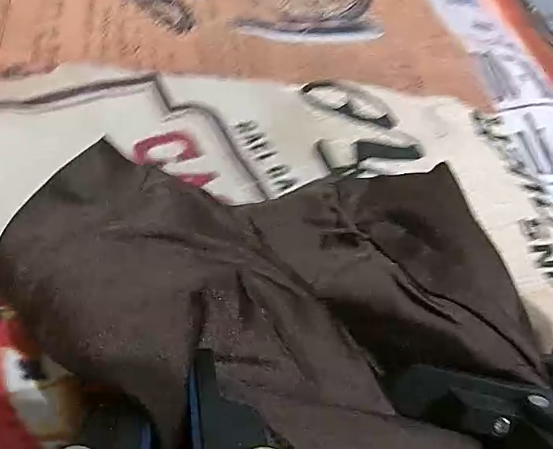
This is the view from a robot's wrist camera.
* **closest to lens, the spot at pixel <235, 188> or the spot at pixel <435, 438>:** spot at pixel <435, 438>
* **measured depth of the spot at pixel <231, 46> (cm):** 32.1
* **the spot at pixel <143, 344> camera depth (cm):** 11.6
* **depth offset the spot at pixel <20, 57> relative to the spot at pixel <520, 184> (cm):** -5.1
